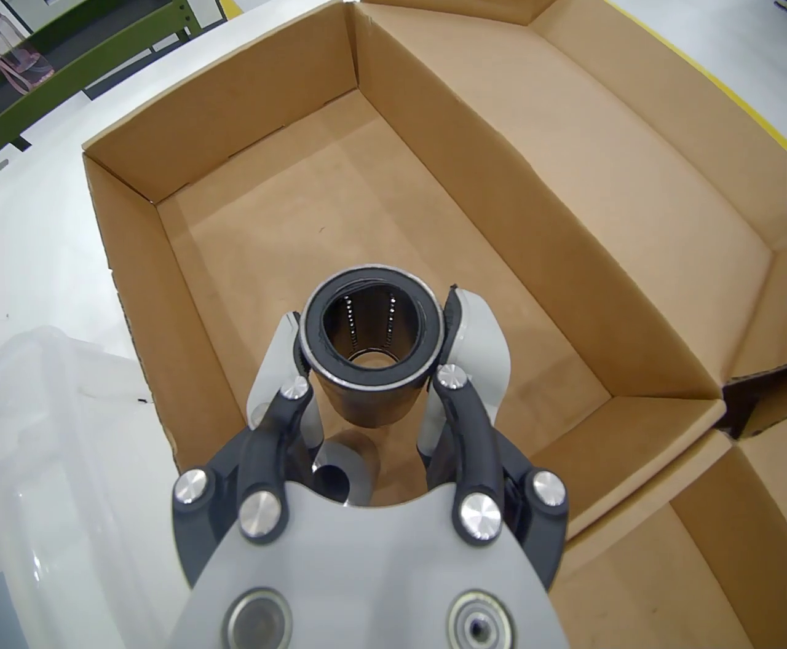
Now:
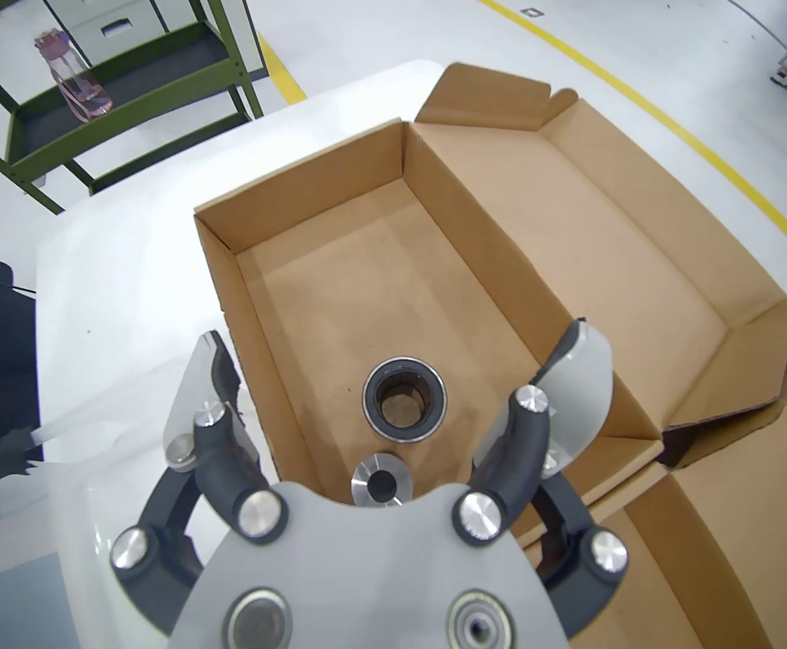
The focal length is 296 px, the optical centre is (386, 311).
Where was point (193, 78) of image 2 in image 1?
[135, 29]
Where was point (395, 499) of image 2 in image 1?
[348, 503]
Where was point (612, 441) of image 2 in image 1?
[645, 403]
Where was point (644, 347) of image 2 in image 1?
[688, 272]
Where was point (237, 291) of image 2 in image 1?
[149, 245]
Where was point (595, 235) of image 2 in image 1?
[610, 137]
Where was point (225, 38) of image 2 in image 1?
out of view
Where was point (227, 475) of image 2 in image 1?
on the gripper
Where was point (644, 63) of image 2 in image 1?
out of view
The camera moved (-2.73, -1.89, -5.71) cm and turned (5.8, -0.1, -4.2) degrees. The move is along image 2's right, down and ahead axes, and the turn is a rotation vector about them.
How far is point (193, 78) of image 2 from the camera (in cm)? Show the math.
Same point in image 1: (135, 29)
Lens distortion: too large to triangulate
Estimated depth ≈ 70.0 cm
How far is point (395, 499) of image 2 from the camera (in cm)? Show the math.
Same point in image 1: (348, 503)
Lens distortion: small
Corrected for the turn = (348, 503) rotated by (-5.8, 0.1, 4.2) degrees = (330, 545)
Shift in x = 330 - 395 = -65 px
Pixels from centre = 330 - 386 = -56 px
Depth = (focal length * move right - pixels from centre * move ahead) / shift = (296 * (-2.73) - (-56) * (-5.71)) / (-65) = (-808.08 - 319.76) / (-65) = -1127.84 / (-65) = 17.4 cm
